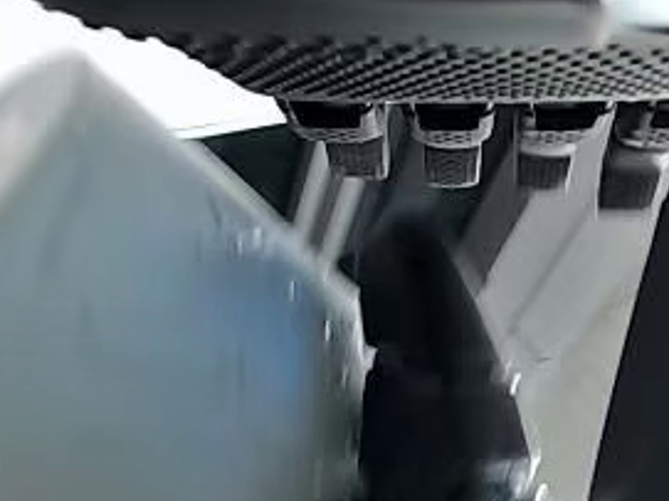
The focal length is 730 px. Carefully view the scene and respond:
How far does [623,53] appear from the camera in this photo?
0.066 metres

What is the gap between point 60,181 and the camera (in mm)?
122

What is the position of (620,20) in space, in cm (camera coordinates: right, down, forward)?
(2.4, -1.9, 5.9)

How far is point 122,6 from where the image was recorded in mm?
68

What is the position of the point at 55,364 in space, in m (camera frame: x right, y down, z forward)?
(-0.039, 0.017, 0.114)

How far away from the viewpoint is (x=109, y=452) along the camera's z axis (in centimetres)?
11.4

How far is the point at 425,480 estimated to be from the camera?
0.331ft

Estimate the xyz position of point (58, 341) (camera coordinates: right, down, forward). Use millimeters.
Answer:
(-40, 14, 117)

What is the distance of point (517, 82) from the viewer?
0.255ft

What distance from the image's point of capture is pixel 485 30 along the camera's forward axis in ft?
0.206

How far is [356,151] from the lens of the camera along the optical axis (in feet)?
0.398

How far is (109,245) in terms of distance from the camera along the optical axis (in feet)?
0.389
